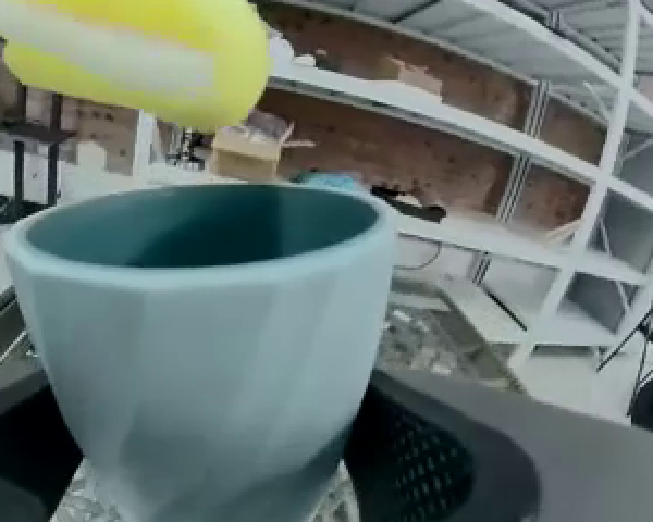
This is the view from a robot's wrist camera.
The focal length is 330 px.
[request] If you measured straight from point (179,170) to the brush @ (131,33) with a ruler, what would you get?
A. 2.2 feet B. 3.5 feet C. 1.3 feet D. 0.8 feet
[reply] B. 3.5 feet
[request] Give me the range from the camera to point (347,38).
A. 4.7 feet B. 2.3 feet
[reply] A. 4.7 feet
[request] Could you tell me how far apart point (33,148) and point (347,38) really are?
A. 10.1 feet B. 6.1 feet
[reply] B. 6.1 feet
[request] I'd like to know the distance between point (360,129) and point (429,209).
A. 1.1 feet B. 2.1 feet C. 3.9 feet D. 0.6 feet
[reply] B. 2.1 feet
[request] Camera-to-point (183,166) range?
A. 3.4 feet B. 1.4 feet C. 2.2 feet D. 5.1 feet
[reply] A. 3.4 feet
